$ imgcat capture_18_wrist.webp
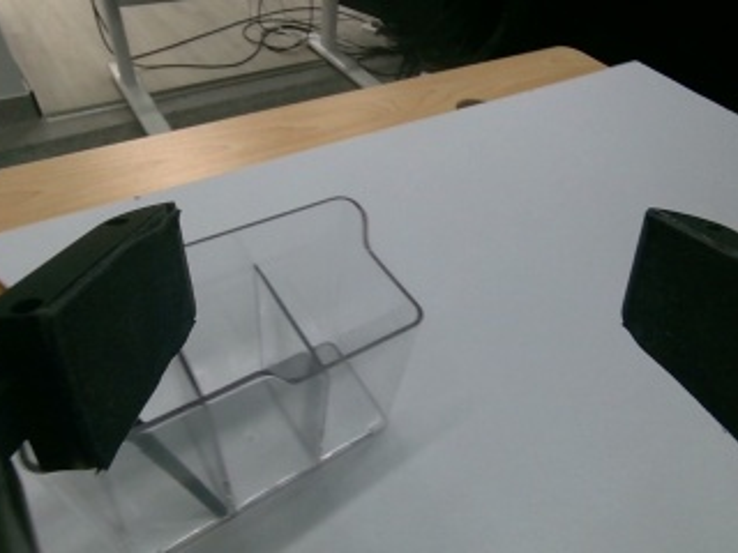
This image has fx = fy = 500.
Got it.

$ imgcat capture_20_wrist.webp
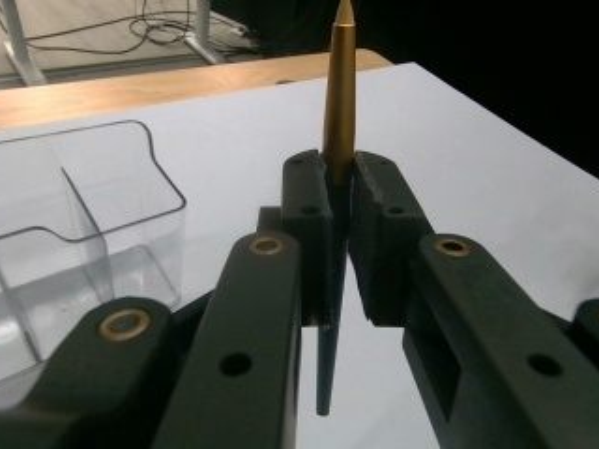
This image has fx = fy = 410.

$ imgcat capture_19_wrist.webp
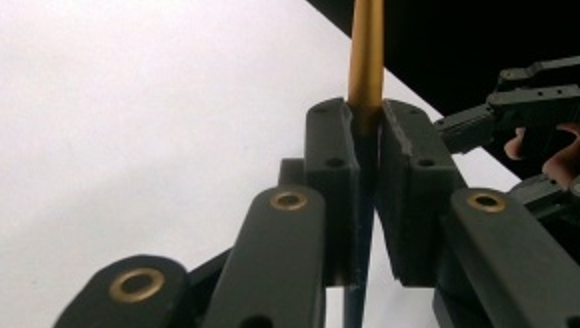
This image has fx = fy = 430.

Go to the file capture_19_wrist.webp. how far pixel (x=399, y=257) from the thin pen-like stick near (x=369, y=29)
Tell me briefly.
5.3 cm
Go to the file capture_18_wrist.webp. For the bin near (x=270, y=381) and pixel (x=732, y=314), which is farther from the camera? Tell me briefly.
Farther: the bin near (x=270, y=381)
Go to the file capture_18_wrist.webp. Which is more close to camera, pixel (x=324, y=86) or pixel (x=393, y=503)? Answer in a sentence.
Pixel (x=393, y=503) is closer.
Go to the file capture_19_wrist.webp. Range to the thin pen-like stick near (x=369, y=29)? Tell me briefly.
About 10.1 cm from the camera.
